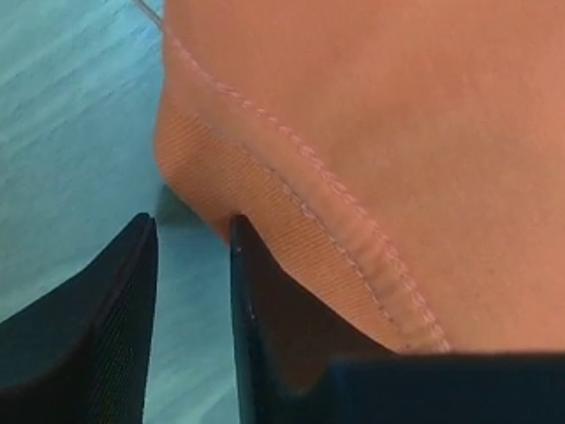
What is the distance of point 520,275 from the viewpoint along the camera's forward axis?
15.1 cm

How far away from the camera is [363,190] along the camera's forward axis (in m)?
0.146

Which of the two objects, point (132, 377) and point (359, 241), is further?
point (359, 241)

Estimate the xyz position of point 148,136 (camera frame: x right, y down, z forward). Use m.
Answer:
(-0.029, -0.016, 0.146)

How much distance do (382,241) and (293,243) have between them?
19 mm

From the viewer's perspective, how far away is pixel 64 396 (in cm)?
6.3

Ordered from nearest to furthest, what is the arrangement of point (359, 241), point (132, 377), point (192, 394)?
point (132, 377), point (359, 241), point (192, 394)

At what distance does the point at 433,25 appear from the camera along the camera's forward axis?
0.130 m

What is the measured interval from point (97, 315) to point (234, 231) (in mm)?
47

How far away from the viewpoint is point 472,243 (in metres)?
0.149

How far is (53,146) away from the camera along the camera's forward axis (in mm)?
150

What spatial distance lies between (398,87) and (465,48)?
14 mm

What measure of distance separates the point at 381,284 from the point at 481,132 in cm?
3.9

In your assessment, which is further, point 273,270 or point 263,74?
point 263,74

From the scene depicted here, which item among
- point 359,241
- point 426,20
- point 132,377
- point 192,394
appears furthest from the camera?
point 192,394

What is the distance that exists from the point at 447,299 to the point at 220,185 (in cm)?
5.5

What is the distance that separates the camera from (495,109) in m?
0.136

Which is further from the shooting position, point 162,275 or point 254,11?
point 162,275

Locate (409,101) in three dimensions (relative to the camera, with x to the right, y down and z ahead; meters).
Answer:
(0.025, -0.022, 0.136)

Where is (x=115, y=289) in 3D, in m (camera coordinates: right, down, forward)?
(-0.024, 0.011, 0.099)

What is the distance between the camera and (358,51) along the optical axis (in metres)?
0.133

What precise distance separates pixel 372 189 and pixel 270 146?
23 mm

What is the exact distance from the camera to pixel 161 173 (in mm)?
147
